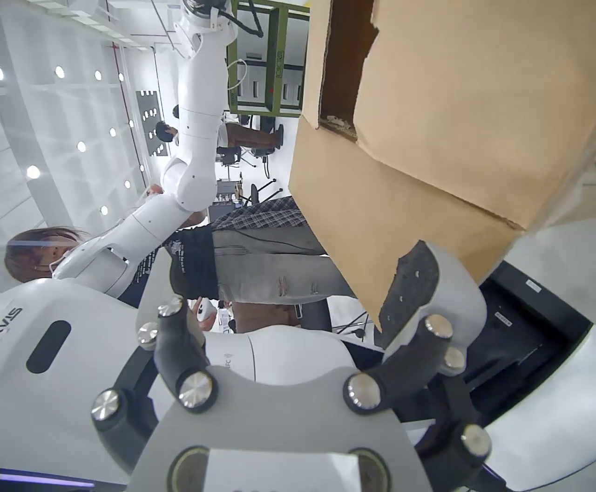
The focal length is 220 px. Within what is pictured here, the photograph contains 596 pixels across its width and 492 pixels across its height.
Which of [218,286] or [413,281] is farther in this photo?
[218,286]

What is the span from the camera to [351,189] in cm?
22.2

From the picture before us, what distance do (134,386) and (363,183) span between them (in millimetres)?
206

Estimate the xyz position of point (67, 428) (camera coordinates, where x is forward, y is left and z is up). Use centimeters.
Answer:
(20.5, 23.2, -19.9)

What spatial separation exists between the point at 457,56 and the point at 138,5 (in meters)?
8.116

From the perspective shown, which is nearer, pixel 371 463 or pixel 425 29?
pixel 371 463

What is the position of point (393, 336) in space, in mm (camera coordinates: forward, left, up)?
(85, -41, -38)

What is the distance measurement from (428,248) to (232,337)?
1.224 ft

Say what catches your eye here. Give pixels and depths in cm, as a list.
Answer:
- box wall (443, 140): 12.4 cm

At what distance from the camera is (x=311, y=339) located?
41.3 centimetres

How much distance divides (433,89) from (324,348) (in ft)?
1.326

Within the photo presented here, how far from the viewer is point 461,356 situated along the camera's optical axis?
0.222ft

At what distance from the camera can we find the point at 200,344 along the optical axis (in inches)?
3.23

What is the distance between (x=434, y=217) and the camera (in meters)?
0.138

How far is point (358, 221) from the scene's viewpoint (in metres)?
0.215

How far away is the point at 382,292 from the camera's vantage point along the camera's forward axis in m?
0.190

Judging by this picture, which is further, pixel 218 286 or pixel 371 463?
pixel 218 286

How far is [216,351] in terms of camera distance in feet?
1.119
